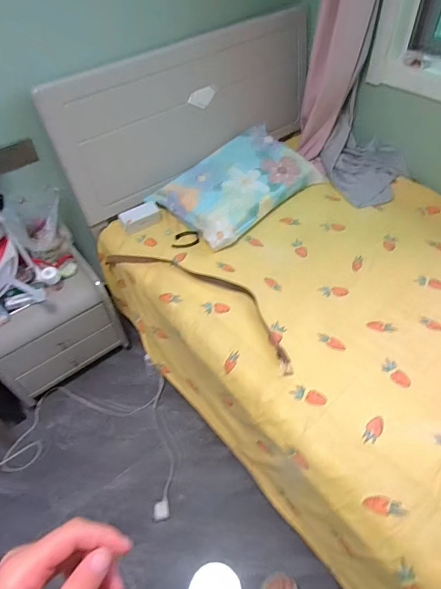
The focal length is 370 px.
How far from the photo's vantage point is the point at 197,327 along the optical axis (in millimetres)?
1181

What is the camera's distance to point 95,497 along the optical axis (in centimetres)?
131.6

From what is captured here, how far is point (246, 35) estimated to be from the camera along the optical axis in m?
1.438

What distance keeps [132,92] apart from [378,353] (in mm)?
1203

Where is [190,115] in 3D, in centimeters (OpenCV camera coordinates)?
(-11.9, -70.6, 147.2)

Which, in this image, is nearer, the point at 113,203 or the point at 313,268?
the point at 313,268

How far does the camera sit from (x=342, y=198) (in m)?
1.522

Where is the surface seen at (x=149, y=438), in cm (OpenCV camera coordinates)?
(-26.9, 54.7, 141.9)

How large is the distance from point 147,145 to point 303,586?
1602 millimetres

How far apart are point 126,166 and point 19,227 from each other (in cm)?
45.2

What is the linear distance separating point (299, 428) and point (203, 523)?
609 mm

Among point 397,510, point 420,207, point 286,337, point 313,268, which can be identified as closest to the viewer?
point 397,510

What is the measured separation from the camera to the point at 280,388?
1.017 meters

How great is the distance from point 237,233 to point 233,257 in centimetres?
9.4

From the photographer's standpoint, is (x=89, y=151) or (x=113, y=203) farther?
(x=113, y=203)

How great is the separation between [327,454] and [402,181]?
1.170 metres

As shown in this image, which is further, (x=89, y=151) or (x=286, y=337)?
(x=89, y=151)

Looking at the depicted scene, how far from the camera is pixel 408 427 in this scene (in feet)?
3.011

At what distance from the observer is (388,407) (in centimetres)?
95.0

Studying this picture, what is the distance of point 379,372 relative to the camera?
1019mm

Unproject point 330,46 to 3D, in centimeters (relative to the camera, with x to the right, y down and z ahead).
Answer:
(40.3, -90.1, 136.0)

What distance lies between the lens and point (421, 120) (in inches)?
56.10

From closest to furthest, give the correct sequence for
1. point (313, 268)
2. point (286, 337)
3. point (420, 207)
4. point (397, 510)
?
point (397, 510) → point (286, 337) → point (313, 268) → point (420, 207)
